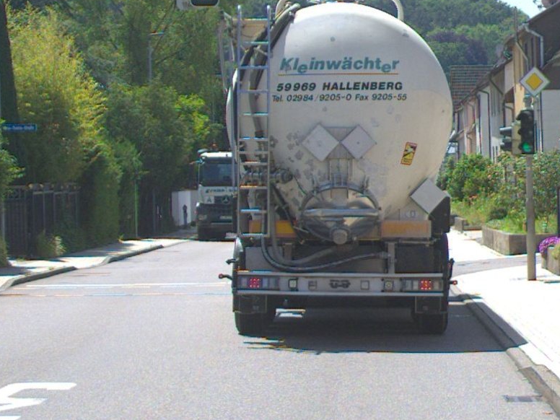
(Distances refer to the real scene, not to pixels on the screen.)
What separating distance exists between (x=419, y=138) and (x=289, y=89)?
1.50 meters

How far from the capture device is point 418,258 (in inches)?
1063

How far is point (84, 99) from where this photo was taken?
7128cm

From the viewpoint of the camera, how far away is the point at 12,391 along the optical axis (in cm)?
2107

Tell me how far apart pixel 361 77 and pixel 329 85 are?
13.9 inches

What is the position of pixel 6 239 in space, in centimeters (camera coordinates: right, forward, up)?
(-627, 5734, -68)

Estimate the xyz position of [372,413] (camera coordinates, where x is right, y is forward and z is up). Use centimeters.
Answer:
(70, 1876, -153)

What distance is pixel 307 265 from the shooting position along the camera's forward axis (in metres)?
26.9

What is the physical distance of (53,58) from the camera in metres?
69.8

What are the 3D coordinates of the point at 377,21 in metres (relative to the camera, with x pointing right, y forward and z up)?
(1.06, 26.86, 2.03)

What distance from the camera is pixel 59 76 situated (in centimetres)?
6955

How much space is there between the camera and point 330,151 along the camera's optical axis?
2655 centimetres

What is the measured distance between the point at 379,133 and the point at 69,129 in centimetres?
4328

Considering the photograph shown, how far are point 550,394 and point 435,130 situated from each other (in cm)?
672

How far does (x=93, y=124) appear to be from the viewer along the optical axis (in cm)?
7199

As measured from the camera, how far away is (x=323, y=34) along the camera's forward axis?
88.1ft

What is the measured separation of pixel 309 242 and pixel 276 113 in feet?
5.21
